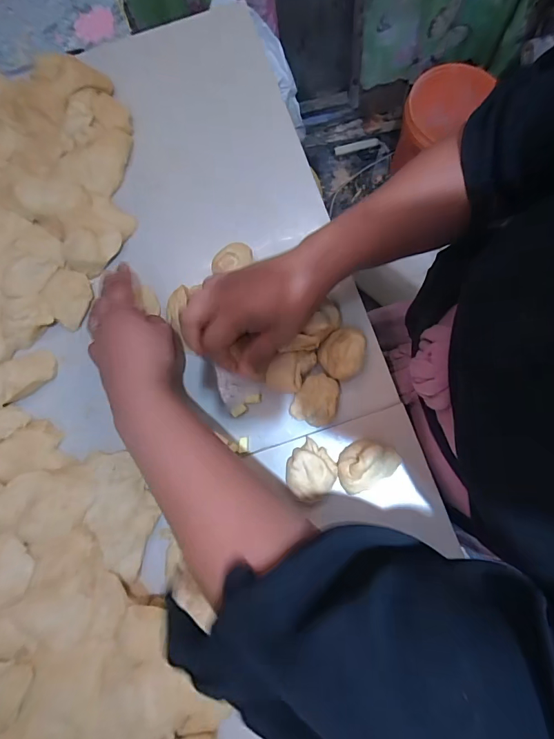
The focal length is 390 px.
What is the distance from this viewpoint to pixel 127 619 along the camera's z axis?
1.203 feet

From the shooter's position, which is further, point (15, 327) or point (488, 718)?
point (15, 327)

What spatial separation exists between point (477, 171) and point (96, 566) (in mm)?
486

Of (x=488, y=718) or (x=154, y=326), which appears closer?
(x=488, y=718)

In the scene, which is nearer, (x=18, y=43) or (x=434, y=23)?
(x=18, y=43)

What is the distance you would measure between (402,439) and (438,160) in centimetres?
26.4

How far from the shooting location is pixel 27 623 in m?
0.36

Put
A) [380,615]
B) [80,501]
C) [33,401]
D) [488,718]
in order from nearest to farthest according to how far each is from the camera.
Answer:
[488,718], [380,615], [80,501], [33,401]

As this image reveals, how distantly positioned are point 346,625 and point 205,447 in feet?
0.51

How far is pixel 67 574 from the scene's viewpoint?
1.227 feet

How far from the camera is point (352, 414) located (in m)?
0.40

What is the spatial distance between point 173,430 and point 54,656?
23.2 centimetres

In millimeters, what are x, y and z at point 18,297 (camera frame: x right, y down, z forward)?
(-285, -82, 444)

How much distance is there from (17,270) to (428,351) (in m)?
0.45

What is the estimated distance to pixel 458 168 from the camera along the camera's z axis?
1.024 feet

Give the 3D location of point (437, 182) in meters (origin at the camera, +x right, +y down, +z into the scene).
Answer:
(0.139, -0.162, 0.318)

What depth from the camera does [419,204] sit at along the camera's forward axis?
32.0 centimetres

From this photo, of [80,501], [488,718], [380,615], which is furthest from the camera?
[80,501]

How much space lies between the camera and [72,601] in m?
0.37

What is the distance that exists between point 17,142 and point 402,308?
0.61 metres

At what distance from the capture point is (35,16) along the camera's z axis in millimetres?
555

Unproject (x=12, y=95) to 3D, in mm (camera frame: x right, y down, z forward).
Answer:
(-313, -328, 462)

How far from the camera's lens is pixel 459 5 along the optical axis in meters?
1.01
